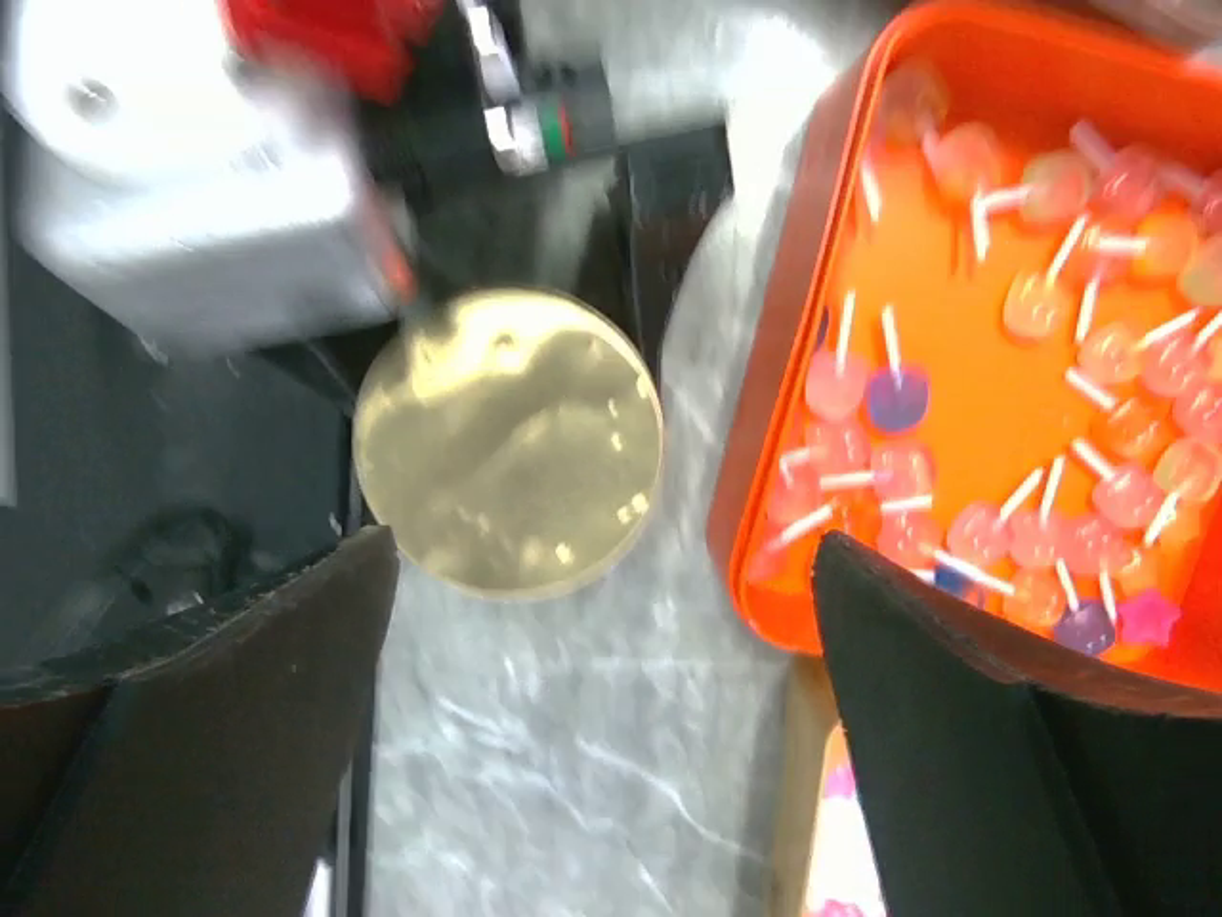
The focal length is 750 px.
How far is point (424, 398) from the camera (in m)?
0.198
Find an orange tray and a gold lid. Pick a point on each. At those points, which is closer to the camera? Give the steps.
Orange tray: at (1024, 71), depth ≈ 22.7 cm
Gold lid: at (506, 428), depth ≈ 20.0 cm
Depths: 20.0 < 22.7
Closer to the camera: gold lid
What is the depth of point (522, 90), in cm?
14.9
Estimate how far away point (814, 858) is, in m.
0.242
